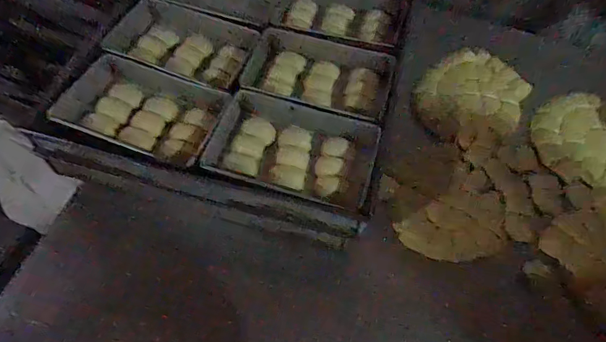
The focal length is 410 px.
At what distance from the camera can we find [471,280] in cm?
54.2

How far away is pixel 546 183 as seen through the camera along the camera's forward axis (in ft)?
2.036

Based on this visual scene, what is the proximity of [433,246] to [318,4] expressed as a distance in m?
0.442

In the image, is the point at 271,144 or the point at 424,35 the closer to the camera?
the point at 271,144

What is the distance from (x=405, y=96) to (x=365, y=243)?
10.01 inches

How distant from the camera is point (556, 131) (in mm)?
661

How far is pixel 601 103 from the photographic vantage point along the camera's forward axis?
0.684 metres

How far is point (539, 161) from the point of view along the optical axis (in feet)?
2.083

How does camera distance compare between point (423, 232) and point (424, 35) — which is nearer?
point (423, 232)

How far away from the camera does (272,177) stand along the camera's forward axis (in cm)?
54.2

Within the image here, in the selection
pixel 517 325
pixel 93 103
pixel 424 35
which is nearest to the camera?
pixel 517 325

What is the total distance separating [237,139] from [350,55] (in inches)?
8.91

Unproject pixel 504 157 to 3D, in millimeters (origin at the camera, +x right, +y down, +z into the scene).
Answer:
(312, -22, 637)

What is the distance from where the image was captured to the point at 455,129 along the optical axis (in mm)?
656

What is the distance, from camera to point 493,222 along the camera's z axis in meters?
0.577

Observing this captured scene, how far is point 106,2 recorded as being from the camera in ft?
1.980

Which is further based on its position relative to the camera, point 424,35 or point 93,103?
point 424,35

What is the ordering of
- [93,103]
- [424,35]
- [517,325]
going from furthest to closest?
[424,35], [93,103], [517,325]

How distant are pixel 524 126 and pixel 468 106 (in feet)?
0.308

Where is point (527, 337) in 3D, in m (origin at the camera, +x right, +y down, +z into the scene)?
(0.275, 0.204, 0.503)

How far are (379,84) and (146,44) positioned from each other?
0.361m

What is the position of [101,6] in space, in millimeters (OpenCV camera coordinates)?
(-293, -239, 597)

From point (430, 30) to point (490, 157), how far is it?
0.231 metres
